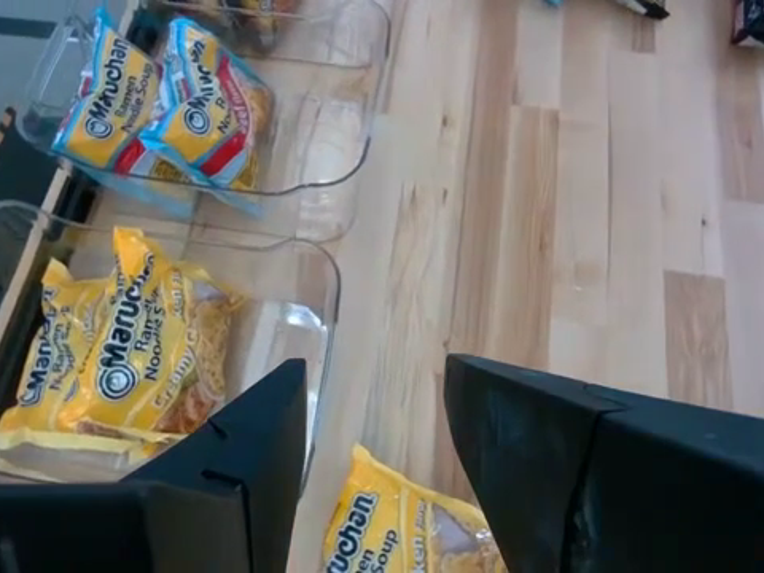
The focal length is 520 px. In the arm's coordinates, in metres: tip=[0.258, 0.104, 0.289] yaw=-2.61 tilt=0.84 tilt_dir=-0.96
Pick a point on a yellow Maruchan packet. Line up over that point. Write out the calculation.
Yellow Maruchan packet: pixel (405, 527)
Going straight down, the gripper lands at: (382, 505)
Error right in the image ≈ 0.014 m
Error up in the image ≈ -0.013 m
Image right, in the arm's axes = (cos(yaw), sin(yaw)) = (cos(-2.61), sin(-2.61)) = (-0.862, -0.507)
Image up, in the arm's axes = (-sin(yaw), cos(yaw)) = (0.507, -0.862)
Move = error right × image right + error up × image up = 0.014 × (-0.862, -0.507) + (-0.013) × (0.507, -0.862) = (-0.019, 0.004) m
Target = tip + move = (0.258, 0.104) + (-0.019, 0.004) = (0.239, 0.108) m
Length of the move = √((-0.019)² + 0.004²) = 0.019 m
Lined up before moving (within 0.02 m)? 0.019 < 0.02, so yes
